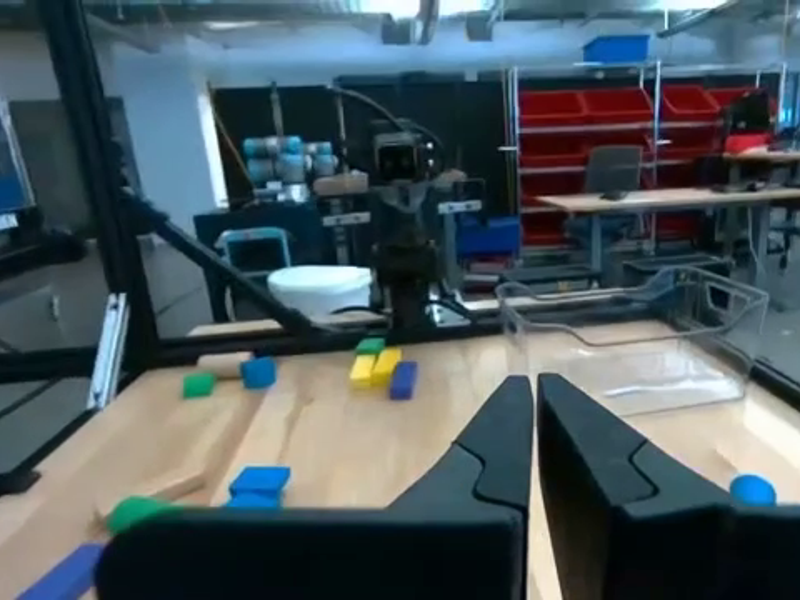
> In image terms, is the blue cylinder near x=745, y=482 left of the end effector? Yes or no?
no
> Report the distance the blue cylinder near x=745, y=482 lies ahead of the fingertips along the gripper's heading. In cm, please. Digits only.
21.0
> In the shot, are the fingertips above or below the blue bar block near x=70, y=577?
above
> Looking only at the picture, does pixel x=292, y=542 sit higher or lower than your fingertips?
lower
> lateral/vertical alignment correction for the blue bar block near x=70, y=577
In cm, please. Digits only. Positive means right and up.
(-27.2, -22.7)
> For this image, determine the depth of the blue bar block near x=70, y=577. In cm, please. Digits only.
33.9
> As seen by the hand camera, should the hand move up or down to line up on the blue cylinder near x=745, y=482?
down
